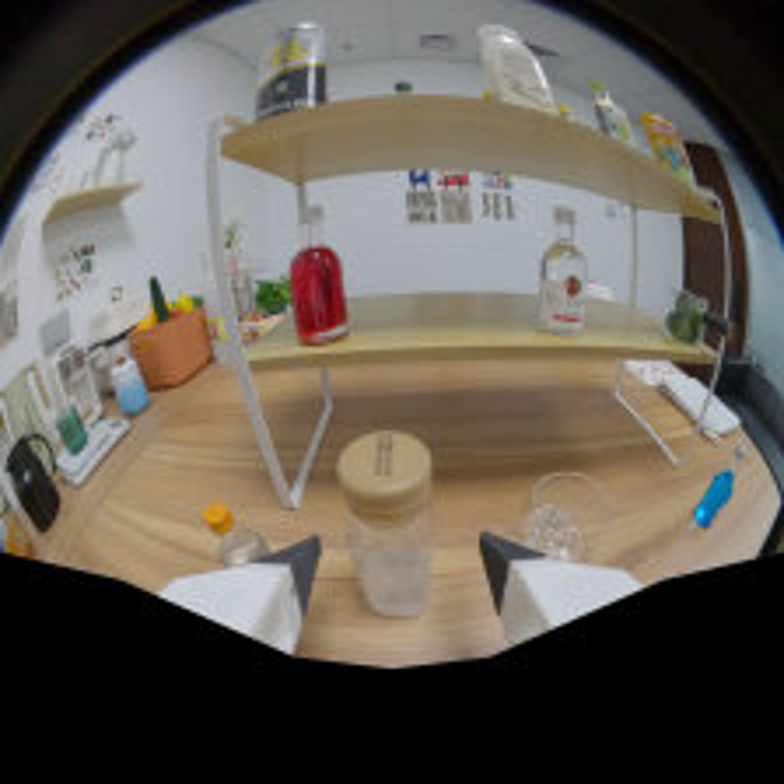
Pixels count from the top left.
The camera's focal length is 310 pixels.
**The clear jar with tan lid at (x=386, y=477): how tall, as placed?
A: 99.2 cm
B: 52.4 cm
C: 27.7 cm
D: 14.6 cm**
D: 14.6 cm

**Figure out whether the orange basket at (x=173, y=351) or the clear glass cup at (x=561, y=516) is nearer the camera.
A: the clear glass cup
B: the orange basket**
A: the clear glass cup

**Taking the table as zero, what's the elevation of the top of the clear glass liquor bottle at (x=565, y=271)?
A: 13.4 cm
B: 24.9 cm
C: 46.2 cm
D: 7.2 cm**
B: 24.9 cm

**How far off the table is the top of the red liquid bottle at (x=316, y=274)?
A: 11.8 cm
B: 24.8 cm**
B: 24.8 cm

